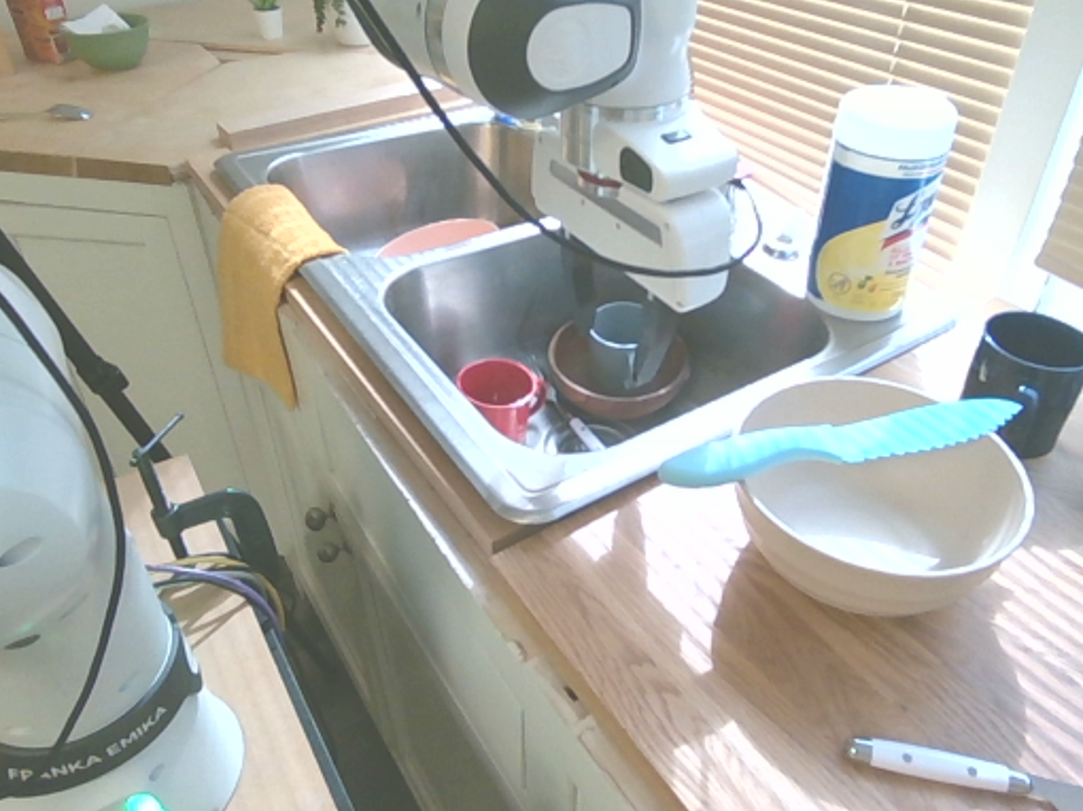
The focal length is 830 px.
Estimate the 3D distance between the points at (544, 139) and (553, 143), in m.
0.012
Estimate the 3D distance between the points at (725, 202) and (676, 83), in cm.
8.1
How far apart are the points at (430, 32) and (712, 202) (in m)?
0.200
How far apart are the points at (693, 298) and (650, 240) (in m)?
0.048
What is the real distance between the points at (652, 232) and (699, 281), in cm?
4.6
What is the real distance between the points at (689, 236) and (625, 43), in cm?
12.3
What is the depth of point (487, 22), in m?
0.431
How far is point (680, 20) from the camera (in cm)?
49.9
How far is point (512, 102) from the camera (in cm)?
45.9
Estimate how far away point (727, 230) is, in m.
0.537
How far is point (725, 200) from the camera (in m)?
0.534
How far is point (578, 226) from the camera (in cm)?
63.4
